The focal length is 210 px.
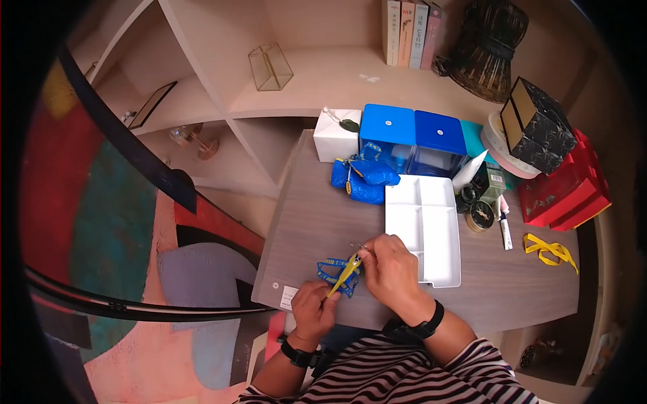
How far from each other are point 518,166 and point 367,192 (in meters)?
0.355

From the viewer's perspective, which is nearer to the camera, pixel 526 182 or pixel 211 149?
pixel 526 182

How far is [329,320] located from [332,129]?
391 millimetres

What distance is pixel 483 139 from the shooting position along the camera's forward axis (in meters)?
0.366

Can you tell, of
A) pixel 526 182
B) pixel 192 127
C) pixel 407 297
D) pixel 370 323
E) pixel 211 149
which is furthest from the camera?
pixel 211 149

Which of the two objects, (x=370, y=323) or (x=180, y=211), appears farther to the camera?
(x=180, y=211)

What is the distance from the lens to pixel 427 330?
10.49 inches

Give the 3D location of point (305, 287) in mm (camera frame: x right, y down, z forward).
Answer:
(-48, 140, 343)

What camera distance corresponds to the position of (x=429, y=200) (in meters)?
0.439

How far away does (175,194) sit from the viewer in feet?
1.532

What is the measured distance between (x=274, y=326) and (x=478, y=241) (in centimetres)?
82.1

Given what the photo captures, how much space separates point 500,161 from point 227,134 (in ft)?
5.164

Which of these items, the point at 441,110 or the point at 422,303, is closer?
the point at 422,303

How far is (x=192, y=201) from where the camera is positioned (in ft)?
1.788

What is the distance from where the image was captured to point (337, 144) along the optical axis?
1.504ft

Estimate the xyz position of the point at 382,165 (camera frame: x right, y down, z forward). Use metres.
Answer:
(0.101, -0.087, 0.413)

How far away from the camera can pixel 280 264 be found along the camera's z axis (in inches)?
17.24

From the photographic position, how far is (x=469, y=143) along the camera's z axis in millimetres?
376

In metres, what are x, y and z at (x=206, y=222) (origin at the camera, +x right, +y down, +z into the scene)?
(-0.421, 0.048, 0.597)

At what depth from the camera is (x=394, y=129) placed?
0.412 m

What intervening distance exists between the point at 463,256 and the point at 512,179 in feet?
0.921

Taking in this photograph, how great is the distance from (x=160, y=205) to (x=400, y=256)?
0.546 m

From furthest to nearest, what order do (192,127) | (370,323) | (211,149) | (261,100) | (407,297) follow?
(211,149)
(192,127)
(261,100)
(370,323)
(407,297)
